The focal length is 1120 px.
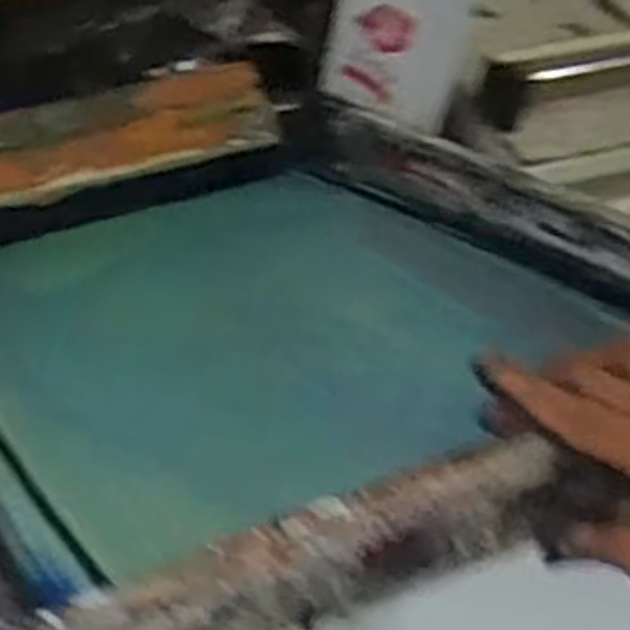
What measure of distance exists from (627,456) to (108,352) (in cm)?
33.4

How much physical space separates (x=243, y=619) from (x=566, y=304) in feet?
1.062

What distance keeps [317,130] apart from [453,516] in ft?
1.710

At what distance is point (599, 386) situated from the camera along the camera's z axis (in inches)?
18.48

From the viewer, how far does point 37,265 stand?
76.9 centimetres

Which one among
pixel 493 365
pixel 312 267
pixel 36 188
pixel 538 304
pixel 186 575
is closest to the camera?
pixel 186 575

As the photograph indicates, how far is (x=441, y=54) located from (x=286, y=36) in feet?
0.836

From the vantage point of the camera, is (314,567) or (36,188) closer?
(314,567)

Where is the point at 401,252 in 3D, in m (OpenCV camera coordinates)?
(0.057, -0.042, 0.762)

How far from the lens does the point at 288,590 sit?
1.388 feet

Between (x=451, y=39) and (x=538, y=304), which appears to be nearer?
(x=538, y=304)

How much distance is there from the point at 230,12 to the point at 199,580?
30.50 inches

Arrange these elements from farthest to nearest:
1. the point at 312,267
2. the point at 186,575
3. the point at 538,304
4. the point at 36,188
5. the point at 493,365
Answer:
the point at 36,188
the point at 312,267
the point at 538,304
the point at 493,365
the point at 186,575

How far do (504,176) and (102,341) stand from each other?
28.7cm

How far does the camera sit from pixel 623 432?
0.451 meters

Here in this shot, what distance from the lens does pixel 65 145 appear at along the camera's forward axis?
2.770ft

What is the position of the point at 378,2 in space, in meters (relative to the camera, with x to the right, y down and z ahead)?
(0.050, -0.247, 0.894)

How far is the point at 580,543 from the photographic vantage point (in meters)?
0.485

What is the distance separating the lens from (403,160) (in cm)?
84.7

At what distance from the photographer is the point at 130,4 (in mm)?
1031

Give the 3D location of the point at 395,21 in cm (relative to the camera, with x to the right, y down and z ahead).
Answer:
(6.4, -23.5, 90.3)

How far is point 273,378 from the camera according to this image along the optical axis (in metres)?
0.669

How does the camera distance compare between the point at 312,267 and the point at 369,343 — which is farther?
the point at 312,267
